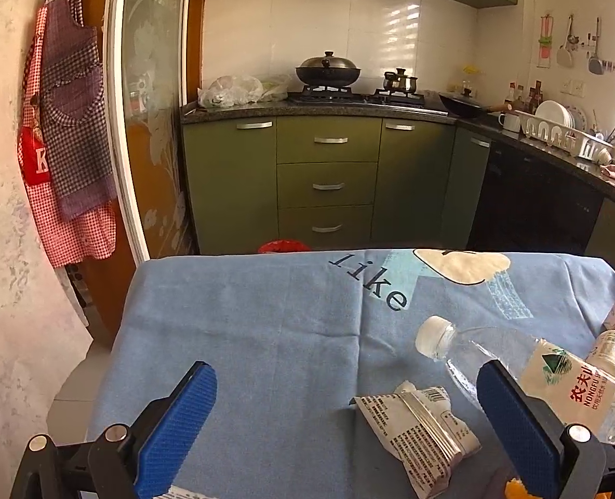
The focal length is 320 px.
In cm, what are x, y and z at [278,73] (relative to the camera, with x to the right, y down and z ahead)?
(-18.8, -100.0, 162.2)

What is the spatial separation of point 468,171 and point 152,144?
1322 mm

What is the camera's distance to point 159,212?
1019 mm

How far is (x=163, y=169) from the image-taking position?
3.532 ft

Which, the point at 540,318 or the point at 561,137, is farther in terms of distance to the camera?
the point at 561,137

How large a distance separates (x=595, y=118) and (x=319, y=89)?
139.7 cm

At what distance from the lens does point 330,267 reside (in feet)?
1.020

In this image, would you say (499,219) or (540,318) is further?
(499,219)

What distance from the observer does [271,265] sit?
317 millimetres

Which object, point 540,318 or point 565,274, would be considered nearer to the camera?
point 540,318

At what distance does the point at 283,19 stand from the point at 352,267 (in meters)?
1.773

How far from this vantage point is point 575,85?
40.56 inches

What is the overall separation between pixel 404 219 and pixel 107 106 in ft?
4.634

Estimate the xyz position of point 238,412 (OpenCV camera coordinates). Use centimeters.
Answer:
(-5.0, 11.0, 19.5)

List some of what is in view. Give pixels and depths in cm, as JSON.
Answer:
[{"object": "blue table", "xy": [262, 351], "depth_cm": 23.9}, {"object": "crumpled wrapper", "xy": [418, 434], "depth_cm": 15.4}]

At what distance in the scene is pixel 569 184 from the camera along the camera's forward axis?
0.772m

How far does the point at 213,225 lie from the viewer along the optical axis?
145.9cm

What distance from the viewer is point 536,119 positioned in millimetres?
1093
